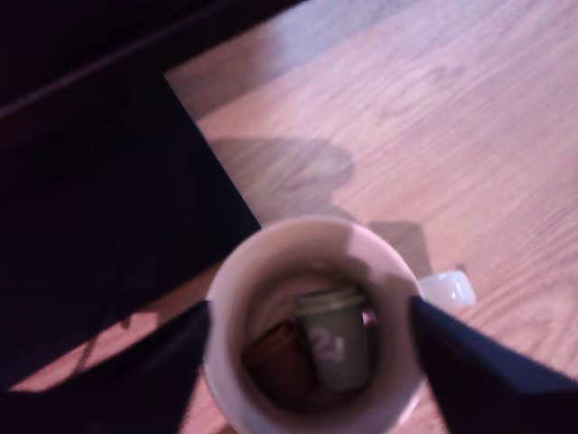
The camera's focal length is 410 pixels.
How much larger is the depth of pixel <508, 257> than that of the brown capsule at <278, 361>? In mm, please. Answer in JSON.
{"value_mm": 59}

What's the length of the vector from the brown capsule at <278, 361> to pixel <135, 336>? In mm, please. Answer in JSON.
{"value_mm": 93}

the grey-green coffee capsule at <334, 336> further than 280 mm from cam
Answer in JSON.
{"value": false}

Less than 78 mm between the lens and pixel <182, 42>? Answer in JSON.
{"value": false}

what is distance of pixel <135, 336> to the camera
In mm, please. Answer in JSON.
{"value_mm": 224}

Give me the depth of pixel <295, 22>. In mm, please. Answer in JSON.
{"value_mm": 294}

